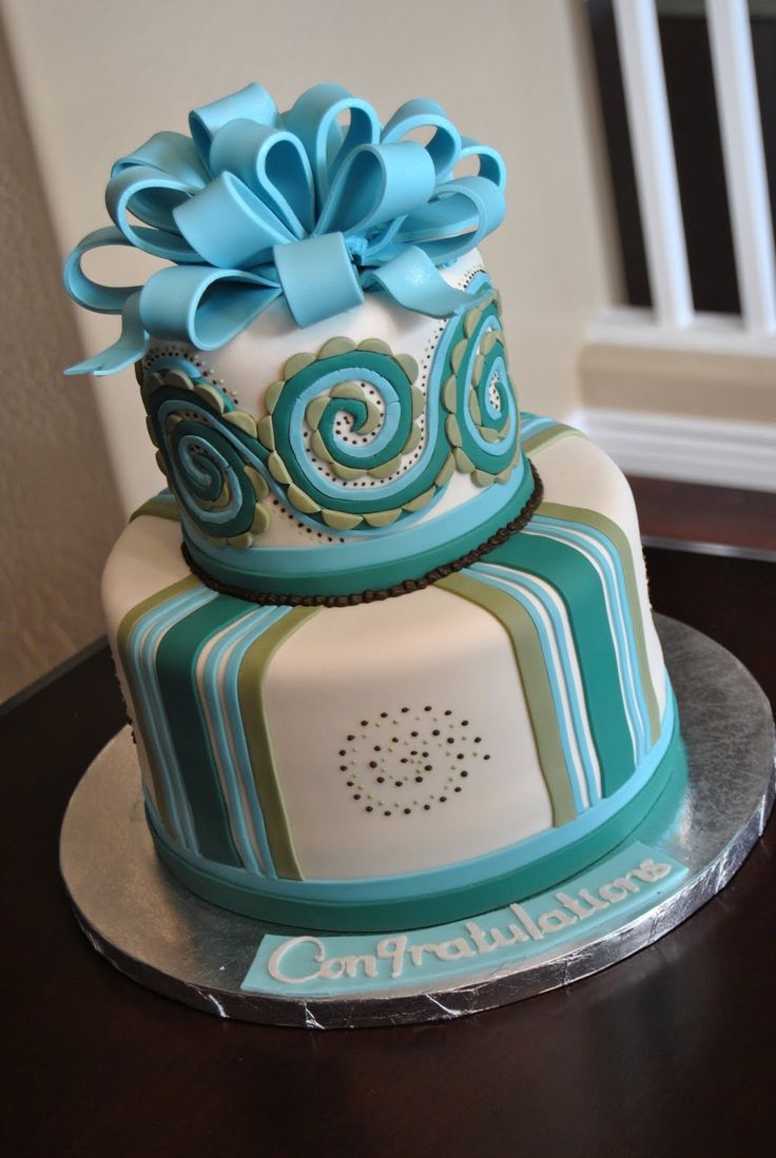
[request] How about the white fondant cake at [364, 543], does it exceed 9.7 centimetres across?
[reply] yes
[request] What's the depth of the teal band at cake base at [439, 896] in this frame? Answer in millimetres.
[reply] The teal band at cake base at [439, 896] sits about 1041 millimetres away.
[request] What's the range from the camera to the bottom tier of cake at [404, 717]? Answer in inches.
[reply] Around 39.7 inches.
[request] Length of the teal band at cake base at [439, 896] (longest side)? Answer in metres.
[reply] I'd put the teal band at cake base at [439, 896] at 0.218 metres.
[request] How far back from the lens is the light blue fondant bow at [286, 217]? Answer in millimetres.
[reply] 994 millimetres or so.
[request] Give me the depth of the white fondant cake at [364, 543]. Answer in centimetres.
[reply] Looks like 102.6 centimetres.
